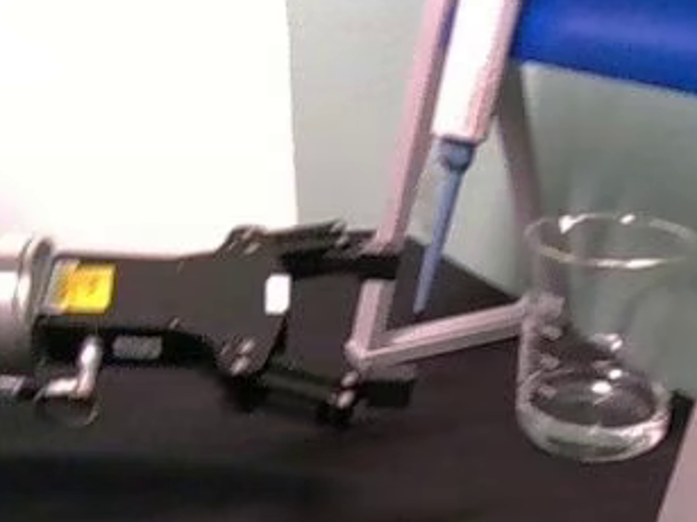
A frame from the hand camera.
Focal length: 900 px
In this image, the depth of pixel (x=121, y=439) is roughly 50.5 cm.
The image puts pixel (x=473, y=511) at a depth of 43.0 cm.
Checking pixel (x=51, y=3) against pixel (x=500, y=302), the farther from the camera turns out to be pixel (x=51, y=3).
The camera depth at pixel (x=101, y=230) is 104.7 cm.
